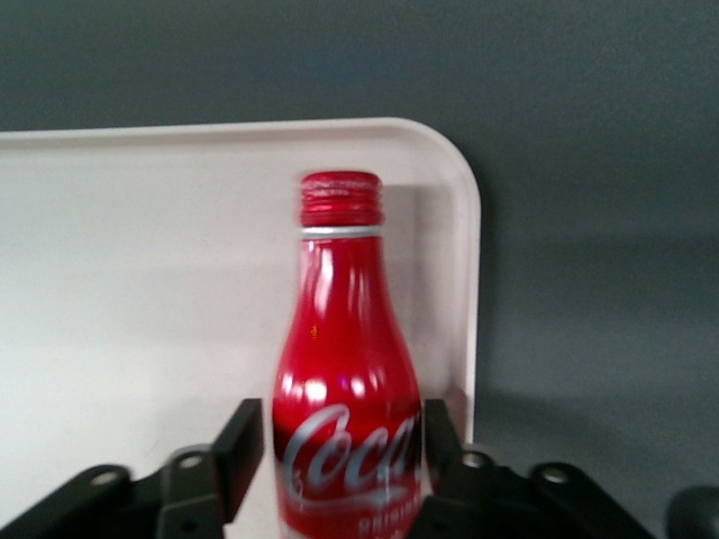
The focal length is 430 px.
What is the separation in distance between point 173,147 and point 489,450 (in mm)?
172

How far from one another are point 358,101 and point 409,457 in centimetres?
13.5

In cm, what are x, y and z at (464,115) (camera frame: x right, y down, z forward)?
(4.0, -6.2, 17.1)

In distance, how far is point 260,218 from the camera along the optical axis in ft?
0.609

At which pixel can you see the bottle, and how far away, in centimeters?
(348, 371), 12.4 centimeters

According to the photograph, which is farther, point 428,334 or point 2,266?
point 2,266

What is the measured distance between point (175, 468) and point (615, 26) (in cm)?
20.5

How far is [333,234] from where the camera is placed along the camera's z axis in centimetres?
13.0

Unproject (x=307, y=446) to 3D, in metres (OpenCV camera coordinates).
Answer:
(-0.016, 0.050, 0.123)

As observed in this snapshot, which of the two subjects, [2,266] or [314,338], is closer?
[314,338]

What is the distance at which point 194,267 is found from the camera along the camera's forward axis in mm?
192

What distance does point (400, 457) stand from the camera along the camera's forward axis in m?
0.128

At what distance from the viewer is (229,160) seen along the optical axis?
186 millimetres

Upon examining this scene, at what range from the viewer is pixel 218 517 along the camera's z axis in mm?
77

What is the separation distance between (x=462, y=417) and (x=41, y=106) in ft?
0.770

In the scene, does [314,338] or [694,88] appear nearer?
[314,338]

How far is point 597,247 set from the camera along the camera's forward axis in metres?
0.168

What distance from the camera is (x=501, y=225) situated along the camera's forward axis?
0.566 ft

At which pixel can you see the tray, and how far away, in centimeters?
(146, 258), 19.5 centimeters
